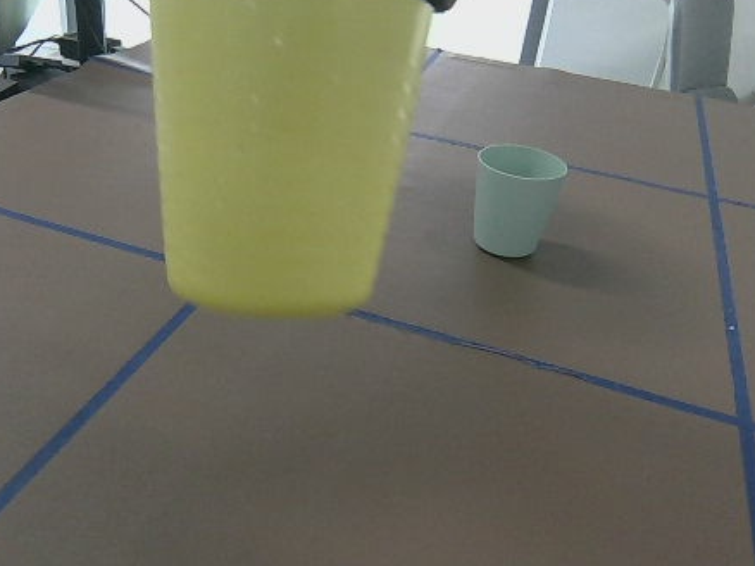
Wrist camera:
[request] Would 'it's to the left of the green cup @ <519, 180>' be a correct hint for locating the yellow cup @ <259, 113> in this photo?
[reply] yes
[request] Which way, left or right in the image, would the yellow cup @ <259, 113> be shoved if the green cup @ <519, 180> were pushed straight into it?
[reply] left
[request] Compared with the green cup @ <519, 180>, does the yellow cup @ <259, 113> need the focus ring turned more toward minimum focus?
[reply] yes
